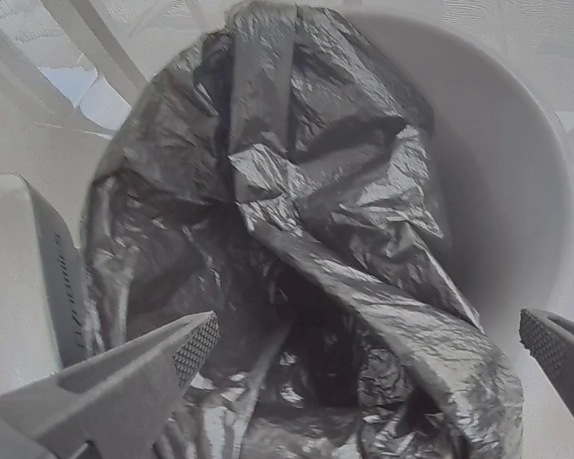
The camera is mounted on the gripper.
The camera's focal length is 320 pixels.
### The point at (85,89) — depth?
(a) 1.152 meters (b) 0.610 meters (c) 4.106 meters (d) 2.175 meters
(b) 0.610 meters

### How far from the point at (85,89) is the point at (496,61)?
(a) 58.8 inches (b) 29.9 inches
(b) 29.9 inches

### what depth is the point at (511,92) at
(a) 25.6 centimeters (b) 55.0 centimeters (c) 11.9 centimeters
(c) 11.9 centimeters

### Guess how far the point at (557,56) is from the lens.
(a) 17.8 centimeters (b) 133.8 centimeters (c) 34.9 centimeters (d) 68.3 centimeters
(c) 34.9 centimeters

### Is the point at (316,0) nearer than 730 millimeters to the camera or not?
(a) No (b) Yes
(b) Yes

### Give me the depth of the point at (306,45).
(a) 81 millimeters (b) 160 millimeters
(b) 160 millimeters

